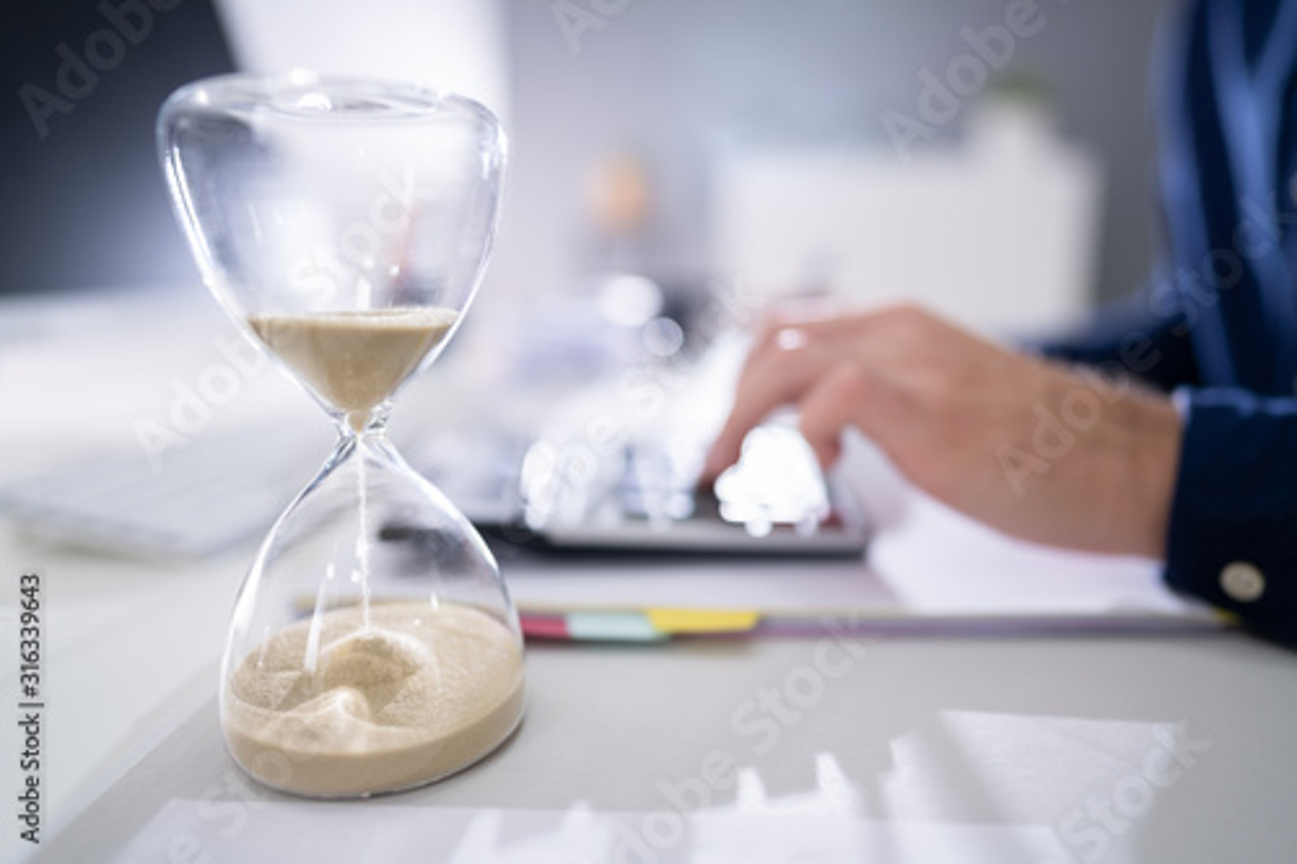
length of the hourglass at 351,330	154 millimetres
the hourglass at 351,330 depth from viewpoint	265 millimetres
